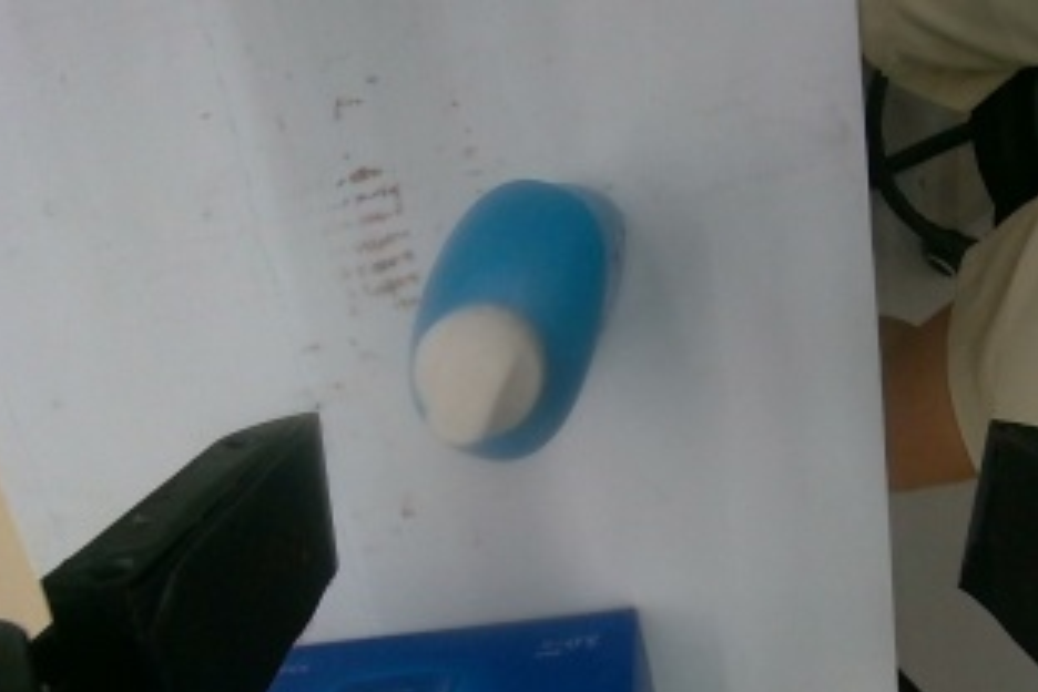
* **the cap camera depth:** 7 in.
